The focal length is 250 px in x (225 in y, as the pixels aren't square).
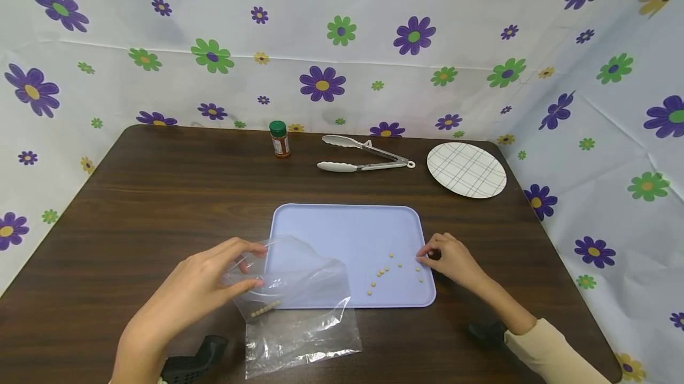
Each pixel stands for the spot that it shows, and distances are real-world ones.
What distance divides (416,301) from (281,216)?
0.304 meters

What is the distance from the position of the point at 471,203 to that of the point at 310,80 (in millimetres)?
474

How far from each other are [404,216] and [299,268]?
24.1cm

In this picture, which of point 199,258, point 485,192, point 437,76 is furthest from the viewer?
point 485,192

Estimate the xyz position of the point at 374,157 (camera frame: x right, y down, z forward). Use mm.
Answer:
(82, -100, 632)

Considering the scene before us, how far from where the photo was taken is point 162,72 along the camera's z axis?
0.504m

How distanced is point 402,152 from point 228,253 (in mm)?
504

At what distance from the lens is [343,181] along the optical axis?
59.2cm

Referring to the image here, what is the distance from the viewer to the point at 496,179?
2.045 feet

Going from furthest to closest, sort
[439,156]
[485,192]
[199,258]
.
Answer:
[439,156]
[485,192]
[199,258]

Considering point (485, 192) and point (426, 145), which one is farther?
point (426, 145)

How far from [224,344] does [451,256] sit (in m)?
0.354

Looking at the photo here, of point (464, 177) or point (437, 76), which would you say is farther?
point (464, 177)

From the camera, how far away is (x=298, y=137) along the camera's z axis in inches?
26.32

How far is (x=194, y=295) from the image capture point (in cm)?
24.6

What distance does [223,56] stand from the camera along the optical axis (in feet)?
1.531

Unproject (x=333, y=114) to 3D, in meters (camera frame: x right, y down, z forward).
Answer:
(-0.022, -0.217, 0.622)

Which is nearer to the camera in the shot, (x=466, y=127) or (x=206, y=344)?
(x=206, y=344)

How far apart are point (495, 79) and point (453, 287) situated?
489mm

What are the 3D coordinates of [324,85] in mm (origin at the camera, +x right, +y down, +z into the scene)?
(-39, -255, 533)

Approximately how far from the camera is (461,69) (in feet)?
1.683

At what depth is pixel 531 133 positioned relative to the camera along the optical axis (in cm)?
61.3

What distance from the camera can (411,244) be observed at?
50.1 centimetres
